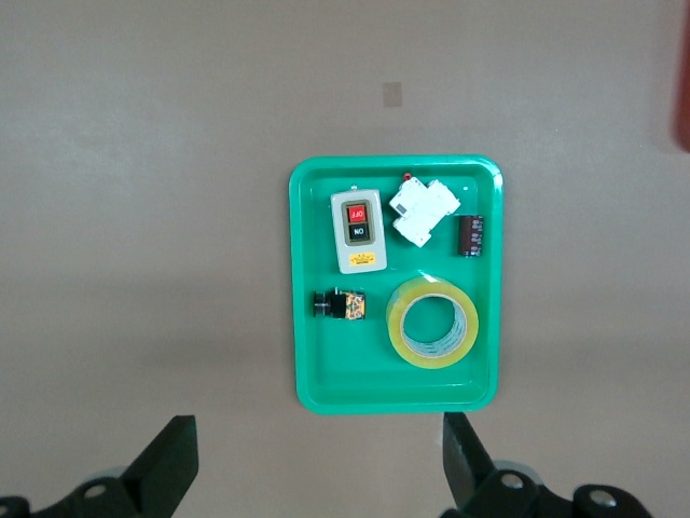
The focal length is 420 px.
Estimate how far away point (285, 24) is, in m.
0.509
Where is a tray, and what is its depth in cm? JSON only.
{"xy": [350, 371], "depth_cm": 57.2}
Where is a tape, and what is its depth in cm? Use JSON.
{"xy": [449, 350], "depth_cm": 52.6}
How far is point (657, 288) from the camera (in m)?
0.559
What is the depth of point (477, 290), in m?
0.552
